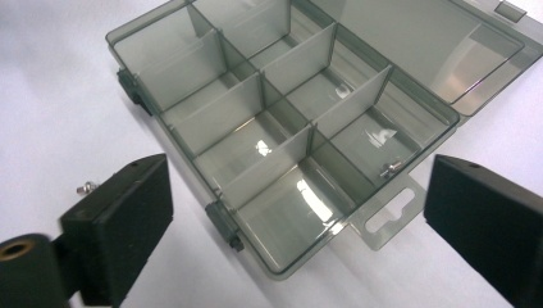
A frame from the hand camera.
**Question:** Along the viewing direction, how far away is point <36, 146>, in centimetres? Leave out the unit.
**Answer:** 20.6

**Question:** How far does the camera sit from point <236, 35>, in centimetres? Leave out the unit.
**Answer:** 20.3

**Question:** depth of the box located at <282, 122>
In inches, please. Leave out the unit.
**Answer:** 7.6

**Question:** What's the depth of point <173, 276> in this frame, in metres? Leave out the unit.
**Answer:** 0.163

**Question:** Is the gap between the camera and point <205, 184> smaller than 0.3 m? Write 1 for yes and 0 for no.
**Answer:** 1

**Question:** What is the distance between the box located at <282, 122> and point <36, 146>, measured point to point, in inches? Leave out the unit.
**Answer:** 7.3

